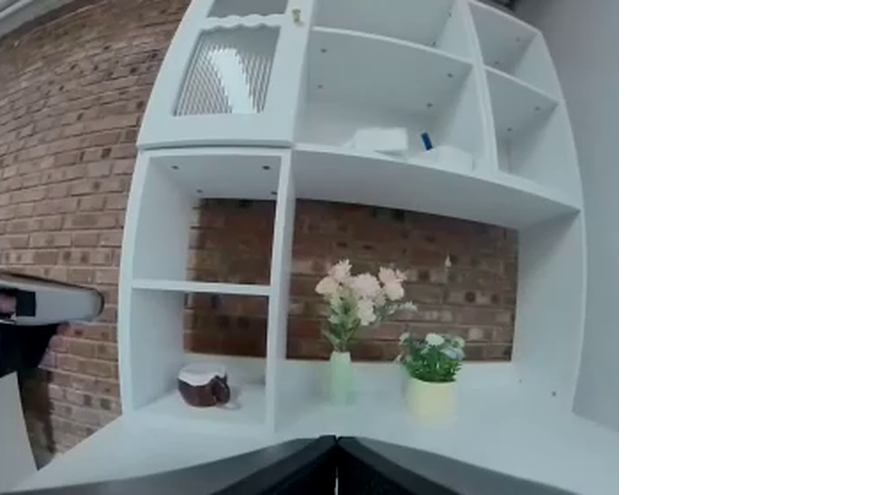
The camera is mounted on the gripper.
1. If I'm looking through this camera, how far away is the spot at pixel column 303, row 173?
0.576 m.
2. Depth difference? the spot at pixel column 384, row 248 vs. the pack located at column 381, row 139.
0.286 m.
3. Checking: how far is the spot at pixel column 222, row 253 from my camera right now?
0.757 m.
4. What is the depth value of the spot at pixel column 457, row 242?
0.777 m.
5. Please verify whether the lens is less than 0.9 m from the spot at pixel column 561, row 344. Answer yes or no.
Yes.
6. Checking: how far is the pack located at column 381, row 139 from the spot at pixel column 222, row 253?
0.514 m.
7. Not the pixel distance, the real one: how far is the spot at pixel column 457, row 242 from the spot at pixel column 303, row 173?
0.534 m.
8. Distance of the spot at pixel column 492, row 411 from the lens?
0.447 m.
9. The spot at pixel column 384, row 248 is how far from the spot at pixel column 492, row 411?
0.522 m.
